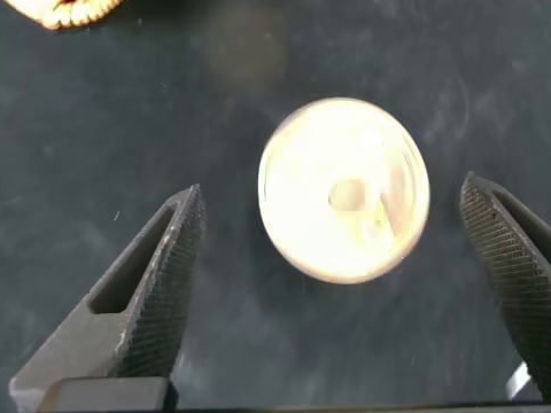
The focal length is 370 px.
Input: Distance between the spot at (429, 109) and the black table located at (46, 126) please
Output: 17.6 centimeters
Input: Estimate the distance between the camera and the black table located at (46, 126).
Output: 16.3 centimeters
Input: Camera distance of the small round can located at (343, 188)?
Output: 16.6 centimeters
